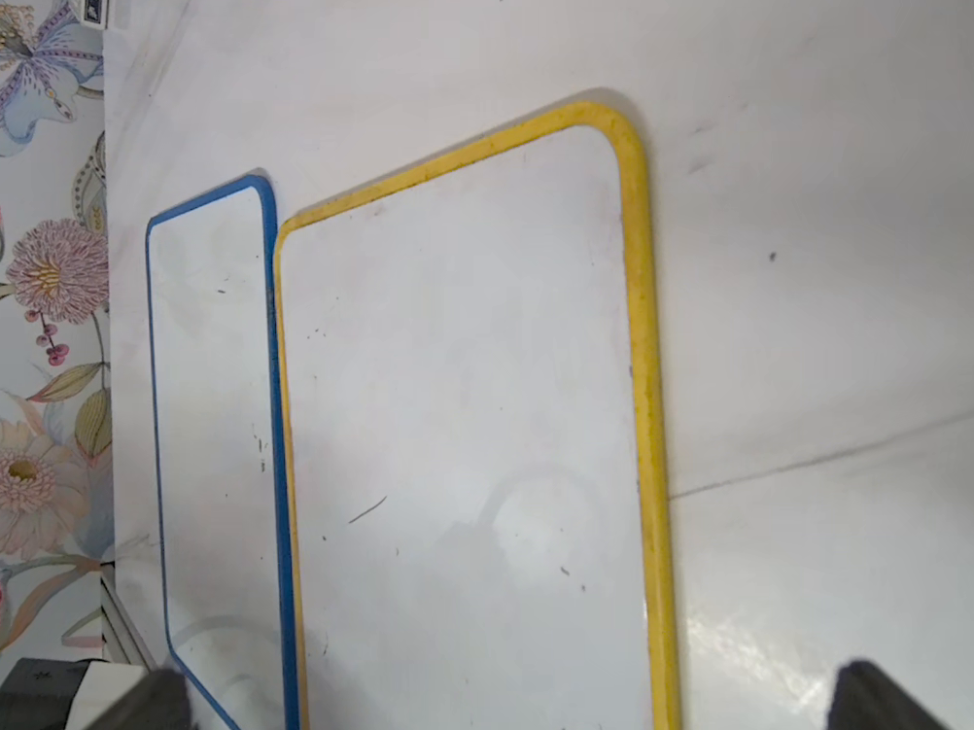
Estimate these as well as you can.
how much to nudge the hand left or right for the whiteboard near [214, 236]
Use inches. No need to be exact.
Left: 7 inches.
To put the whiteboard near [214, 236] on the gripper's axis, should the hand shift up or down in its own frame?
Down.
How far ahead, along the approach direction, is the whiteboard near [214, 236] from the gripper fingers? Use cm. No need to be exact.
31 centimetres.
